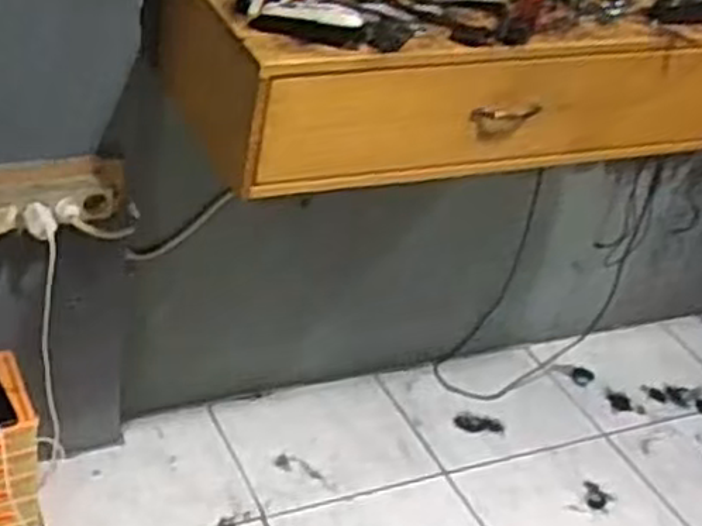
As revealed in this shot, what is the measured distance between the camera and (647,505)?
75.06 inches

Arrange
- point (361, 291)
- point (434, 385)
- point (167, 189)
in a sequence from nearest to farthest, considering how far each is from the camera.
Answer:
point (167, 189) < point (361, 291) < point (434, 385)

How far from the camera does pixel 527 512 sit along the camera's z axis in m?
1.903

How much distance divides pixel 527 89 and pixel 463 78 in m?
0.107

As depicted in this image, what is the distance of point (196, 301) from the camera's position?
168.8 centimetres

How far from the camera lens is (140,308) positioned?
1.645m

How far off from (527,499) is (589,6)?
0.952 meters

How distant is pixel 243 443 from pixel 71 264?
0.520 meters

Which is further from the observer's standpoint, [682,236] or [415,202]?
[682,236]

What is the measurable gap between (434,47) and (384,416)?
3.106 ft

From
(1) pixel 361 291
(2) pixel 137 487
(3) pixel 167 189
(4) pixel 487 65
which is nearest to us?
(4) pixel 487 65

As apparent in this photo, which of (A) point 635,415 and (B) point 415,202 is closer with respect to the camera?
(B) point 415,202

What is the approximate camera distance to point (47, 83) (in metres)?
1.317

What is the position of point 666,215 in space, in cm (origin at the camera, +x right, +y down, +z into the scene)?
(64.5, -9.2, 214.5)

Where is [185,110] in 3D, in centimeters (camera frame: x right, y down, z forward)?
(-24.9, -22.6, 142.7)

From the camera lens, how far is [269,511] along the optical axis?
171.2 cm

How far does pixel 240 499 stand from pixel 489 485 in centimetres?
51.7

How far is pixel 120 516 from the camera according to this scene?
1632 mm

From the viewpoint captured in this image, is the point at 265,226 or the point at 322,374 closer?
the point at 265,226

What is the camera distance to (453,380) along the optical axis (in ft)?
6.894

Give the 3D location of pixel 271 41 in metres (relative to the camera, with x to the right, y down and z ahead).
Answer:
(-0.096, -0.255, 1.136)

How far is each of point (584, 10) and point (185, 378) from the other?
3.078 ft

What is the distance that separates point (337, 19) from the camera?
1.167 metres
